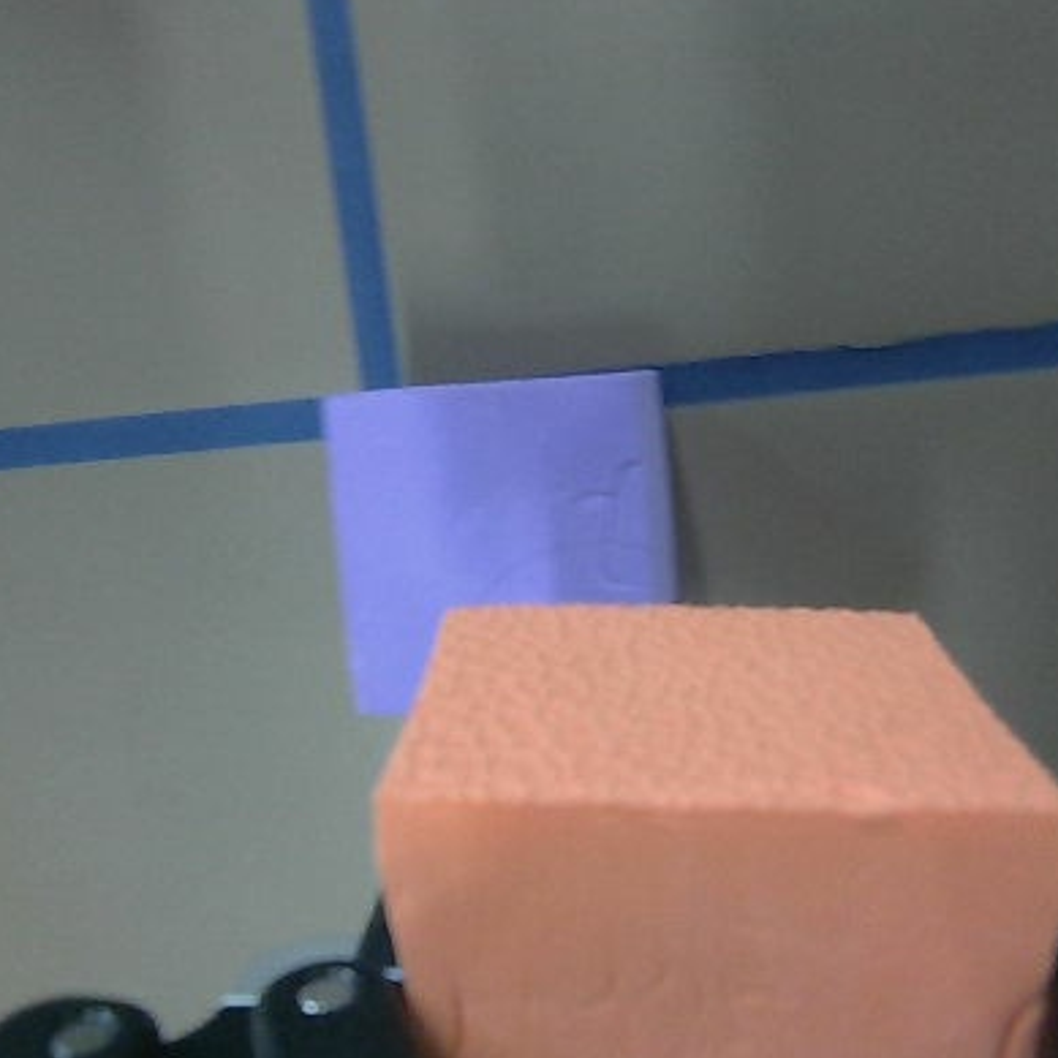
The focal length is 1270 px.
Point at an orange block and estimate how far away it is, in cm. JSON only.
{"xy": [724, 863], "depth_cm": 10.7}
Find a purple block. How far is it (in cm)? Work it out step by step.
Pixel: (507, 490)
Endpoints: (337, 557), (670, 522)
Apparent size = sqrt((670 - 337)**2 + (557 - 522)**2) = 335 px
True size ~ 6.1 cm
Depth = focal length * true size / apparent size = 1270 * 6.1 / 335 = 23.1 cm
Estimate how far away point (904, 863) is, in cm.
10.6
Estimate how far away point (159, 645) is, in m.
0.304
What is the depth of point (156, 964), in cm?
31.7
